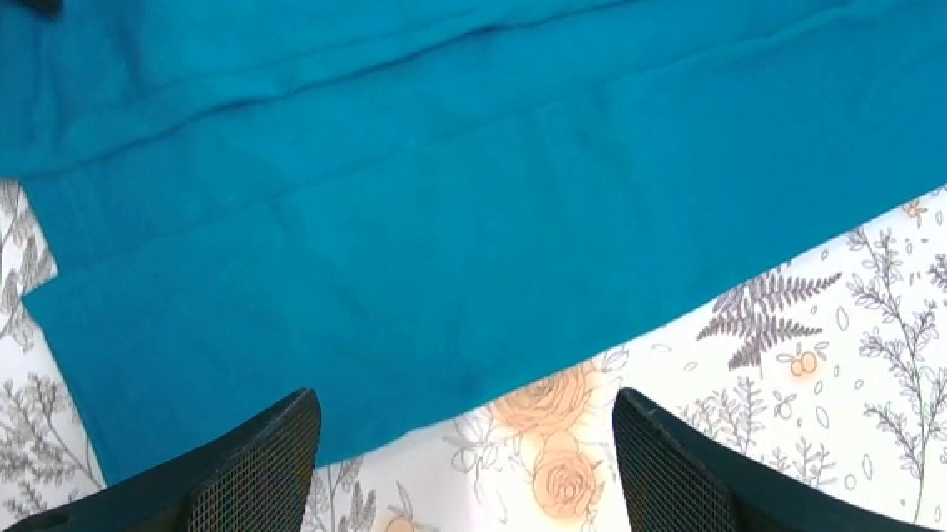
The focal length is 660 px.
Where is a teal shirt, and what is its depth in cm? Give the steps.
Position in the image: (400, 167)
Edges: (30, 197), (912, 197)
Apparent size = 912 - 30 = 882 px
Physical size ≈ 36.4 cm
Depth = focal length · physical size / apparent size = 660 · 36.4 / 882 = 27.2 cm
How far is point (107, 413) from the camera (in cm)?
22.4
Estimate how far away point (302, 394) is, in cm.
14.2
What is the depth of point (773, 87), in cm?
28.6
